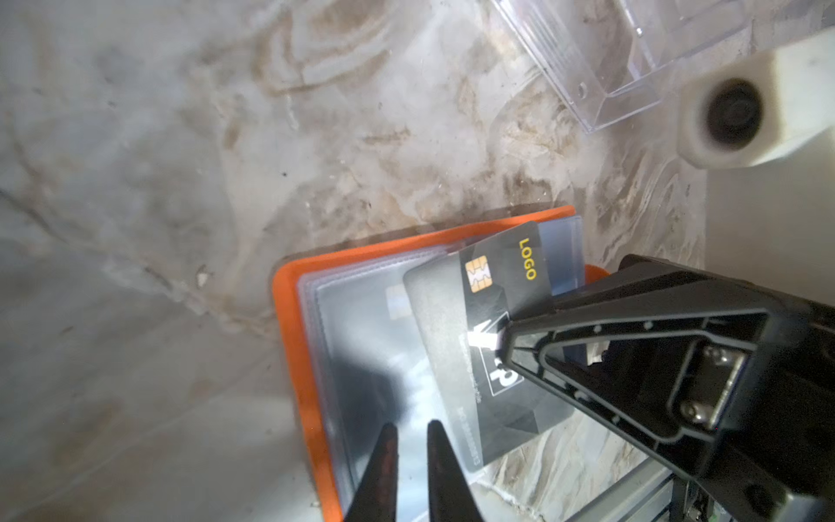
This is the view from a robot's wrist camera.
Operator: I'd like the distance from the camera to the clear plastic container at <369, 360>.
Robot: Approx. 0.102 m
